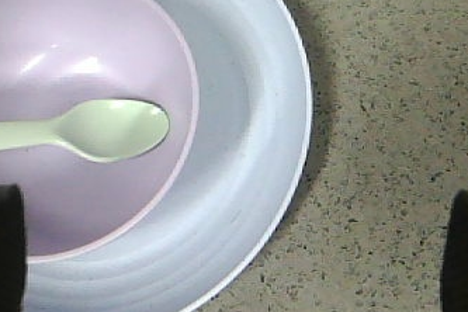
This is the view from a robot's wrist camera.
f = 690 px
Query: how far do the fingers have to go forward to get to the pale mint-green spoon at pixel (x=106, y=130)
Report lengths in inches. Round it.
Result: About 8 in
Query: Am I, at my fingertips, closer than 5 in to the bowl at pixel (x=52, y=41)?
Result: No
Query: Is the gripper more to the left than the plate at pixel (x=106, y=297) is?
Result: No
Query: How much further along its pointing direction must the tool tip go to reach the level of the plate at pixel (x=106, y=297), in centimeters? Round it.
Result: About 15 cm
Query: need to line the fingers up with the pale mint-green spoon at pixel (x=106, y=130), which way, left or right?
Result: Left
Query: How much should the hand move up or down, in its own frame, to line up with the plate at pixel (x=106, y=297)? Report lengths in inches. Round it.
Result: Down 5 in
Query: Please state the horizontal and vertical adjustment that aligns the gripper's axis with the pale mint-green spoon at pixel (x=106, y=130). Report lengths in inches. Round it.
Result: Left 3 in and down 3 in
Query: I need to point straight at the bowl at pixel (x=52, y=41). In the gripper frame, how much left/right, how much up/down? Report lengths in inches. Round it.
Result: Left 4 in and down 2 in
